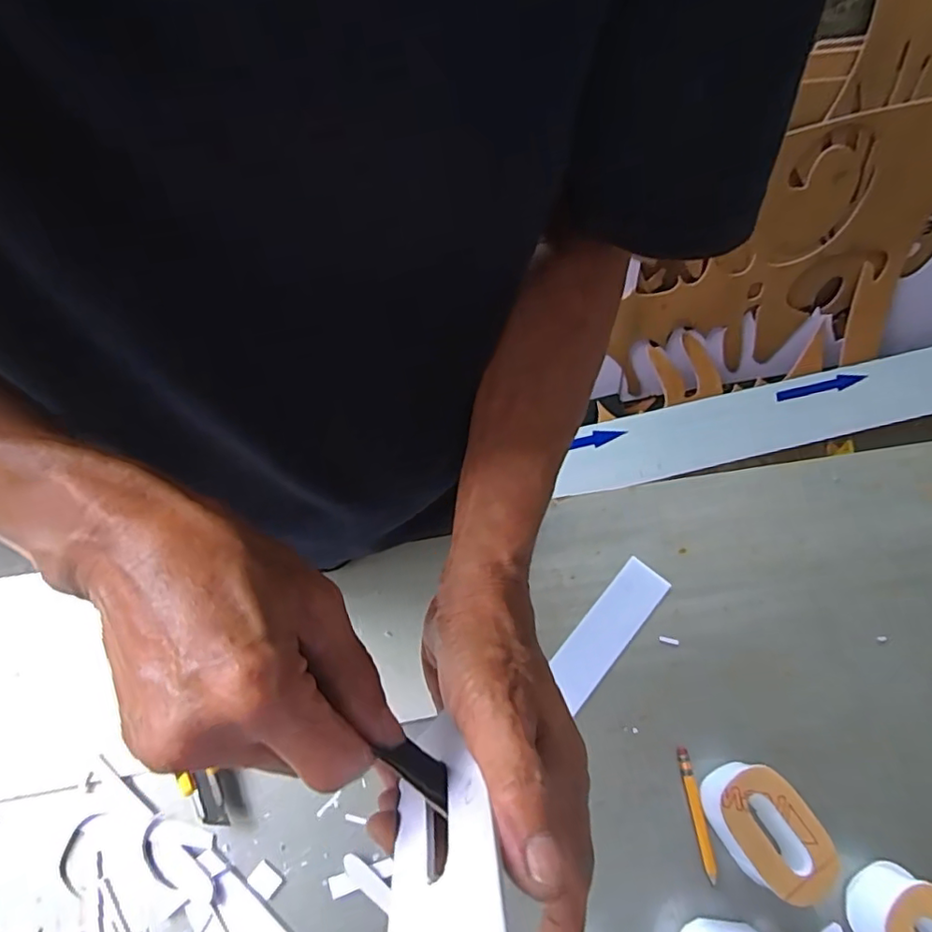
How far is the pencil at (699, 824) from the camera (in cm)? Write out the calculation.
Edges: (680, 747), (714, 883)
Actual size across the view ≈ 10.2 cm
Size in pixels = √((714 − 680)² + (883 − 747)²) = 140 px
Focal length ≈ 590 px
Distance = focal length × actual size ÷ size in pixels = 590 × 10.2 ÷ 140 = 43.0 cm
